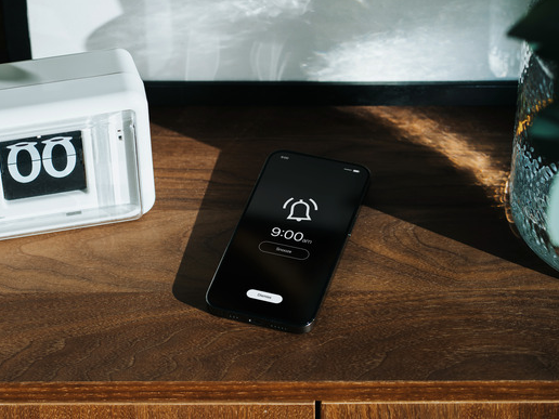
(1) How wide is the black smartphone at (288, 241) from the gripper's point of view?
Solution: ~0.070 metres.
